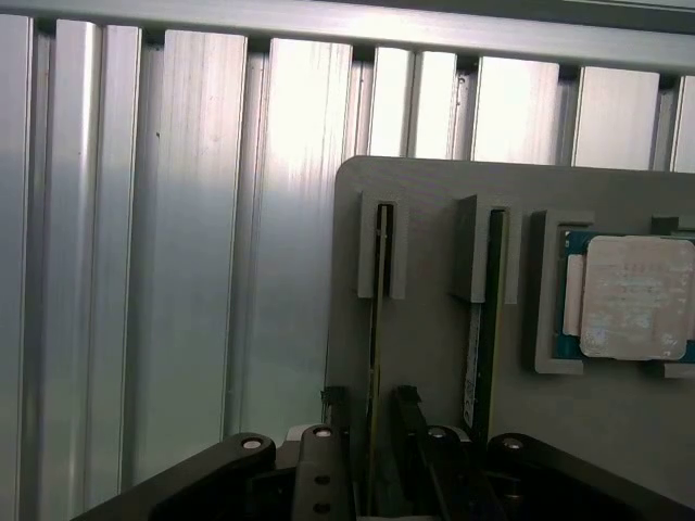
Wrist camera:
the grey holder @ x=434, y=194 depth estimate (inches): 6.2
which farther the surface at x=300, y=156 or the ram @ x=377, y=315: surface at x=300, y=156
the surface at x=643, y=279 camera range (inches): 5.8
the processor chip @ x=635, y=299 z distance from camera (inches): 5.8
the surface at x=429, y=100 rearward offset from the surface at x=480, y=258 (inches): 1.0
the surface at x=442, y=48 z distance from camera (inches): 6.4
